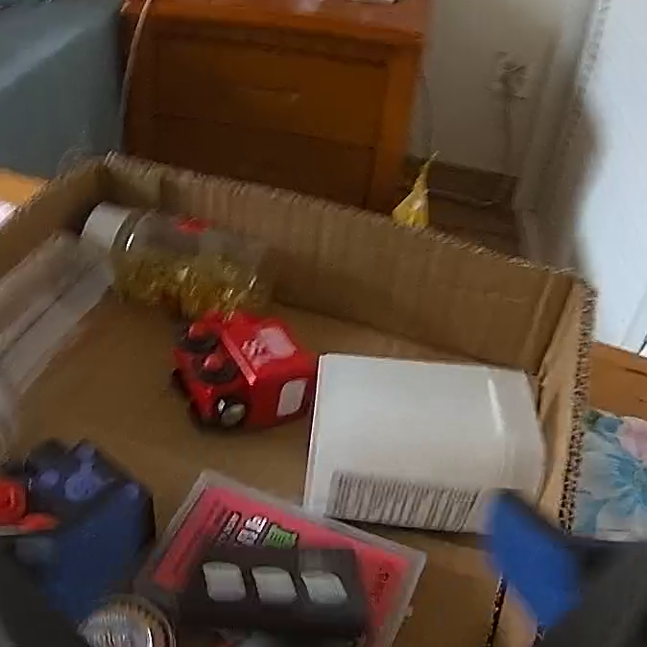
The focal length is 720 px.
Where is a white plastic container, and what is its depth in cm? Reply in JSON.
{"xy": [410, 443], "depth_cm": 23.9}
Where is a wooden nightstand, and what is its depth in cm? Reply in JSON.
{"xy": [276, 83], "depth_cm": 108.4}
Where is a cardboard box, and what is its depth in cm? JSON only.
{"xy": [362, 282], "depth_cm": 34.7}
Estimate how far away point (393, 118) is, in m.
1.098
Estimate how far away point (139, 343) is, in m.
0.336
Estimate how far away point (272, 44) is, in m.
1.040
